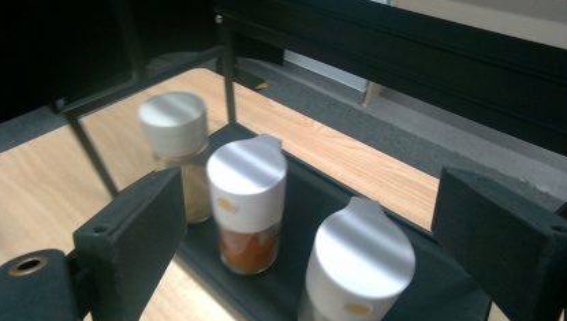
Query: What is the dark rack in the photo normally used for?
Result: It is normally used for holding and organising small items such as containers.
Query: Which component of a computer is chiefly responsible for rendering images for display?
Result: The graphics processing unit
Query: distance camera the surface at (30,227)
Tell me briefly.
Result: The surface at (30,227) has a depth from the camera of 0.342 meters.
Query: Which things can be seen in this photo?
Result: The photo shows containers with pale tops, a dark rack, a wood-look surface, a grey floor and the dark jaws of a gripper.
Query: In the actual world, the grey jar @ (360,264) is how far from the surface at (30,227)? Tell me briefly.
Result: The grey jar @ (360,264) and the surface at (30,227) are 0.377 meters apart.
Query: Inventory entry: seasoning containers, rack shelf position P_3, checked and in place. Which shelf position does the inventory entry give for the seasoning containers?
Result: The entry gives shelf position P_3.
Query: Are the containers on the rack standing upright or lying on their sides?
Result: The containers are standing upright.
